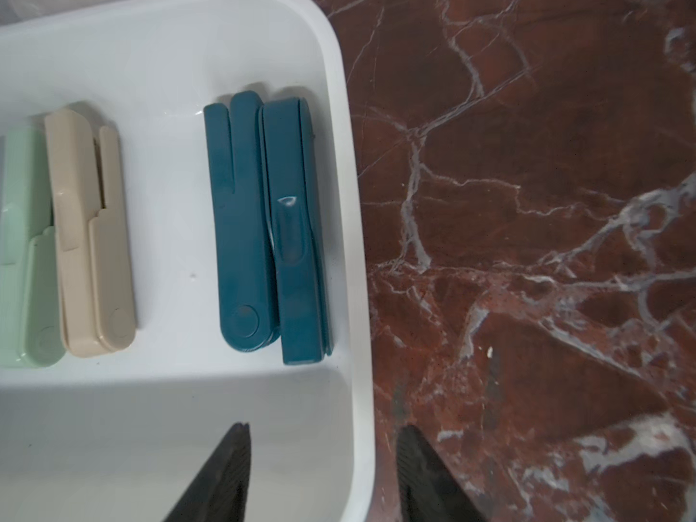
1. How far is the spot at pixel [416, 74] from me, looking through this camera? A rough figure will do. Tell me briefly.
I'd say 8 inches.
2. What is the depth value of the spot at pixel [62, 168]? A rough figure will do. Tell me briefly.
About 7 inches.
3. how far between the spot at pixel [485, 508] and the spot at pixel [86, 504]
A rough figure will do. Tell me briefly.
Roughly 9 inches in a straight line.
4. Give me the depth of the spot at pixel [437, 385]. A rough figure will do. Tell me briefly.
Roughly 8 inches.
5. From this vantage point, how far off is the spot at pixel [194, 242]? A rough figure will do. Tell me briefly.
8 inches from the camera.
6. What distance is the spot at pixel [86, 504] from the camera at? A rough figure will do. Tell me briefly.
Looks like 7 inches.
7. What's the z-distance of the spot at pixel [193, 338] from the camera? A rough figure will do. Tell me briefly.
About 8 inches from the camera.
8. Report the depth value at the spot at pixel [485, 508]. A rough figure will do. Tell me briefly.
The depth is 7 inches.
